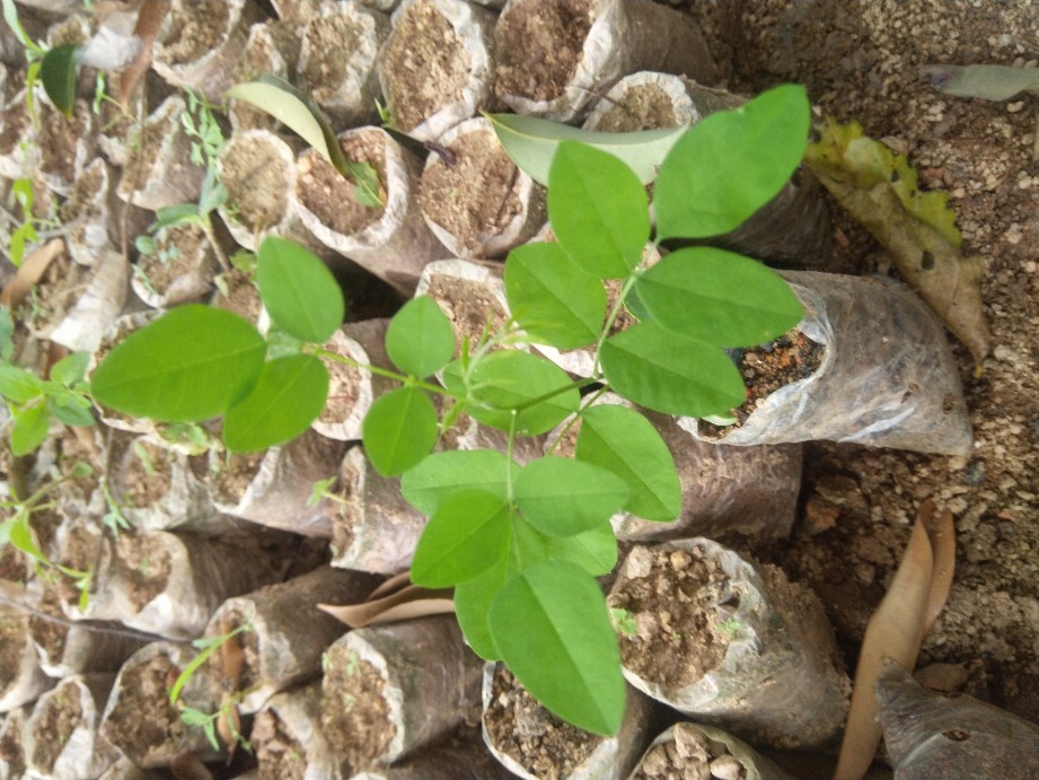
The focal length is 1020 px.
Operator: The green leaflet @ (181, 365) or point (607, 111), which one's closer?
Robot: The green leaflet @ (181, 365)
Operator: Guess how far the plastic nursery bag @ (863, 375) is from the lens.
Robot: 44.8cm
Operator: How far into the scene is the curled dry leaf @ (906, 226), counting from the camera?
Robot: 51.5cm
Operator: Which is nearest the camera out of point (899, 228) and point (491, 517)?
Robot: Point (491, 517)
